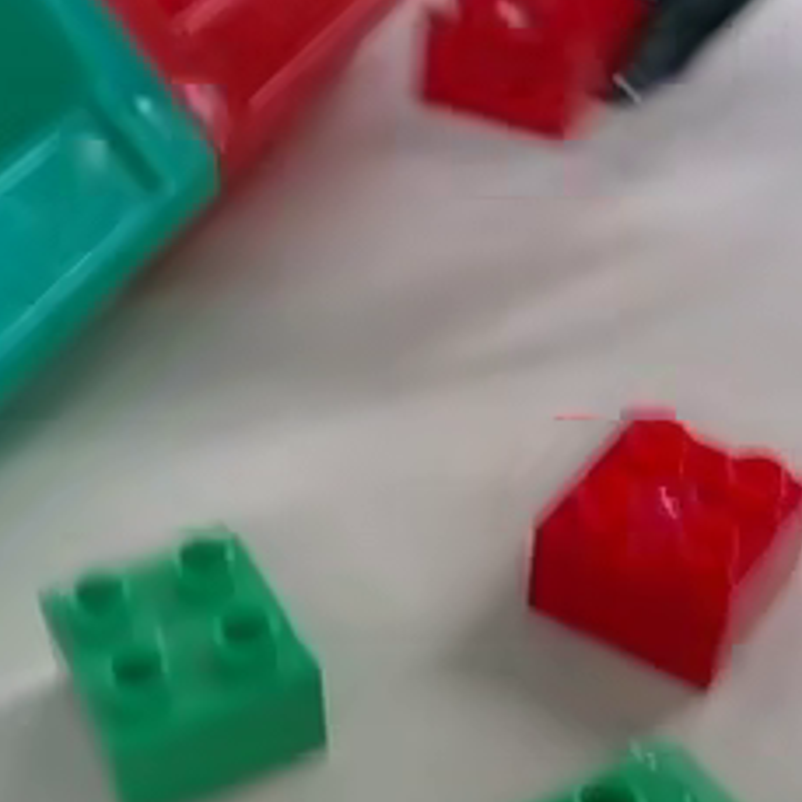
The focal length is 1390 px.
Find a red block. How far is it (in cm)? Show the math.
Location: (670, 551)
Opposite edges: (566, 493), (779, 592)
Size in the image = sqrt((779 - 566)**2 + (592 - 493)**2) = 235 px
Actual size ~ 3.4 cm
Distance = focal length * actual size / size in the image = 1390 * 3.4 / 235 = 20.1 cm
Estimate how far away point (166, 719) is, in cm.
18.4
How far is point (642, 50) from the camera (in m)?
0.298
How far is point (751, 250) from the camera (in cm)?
26.5
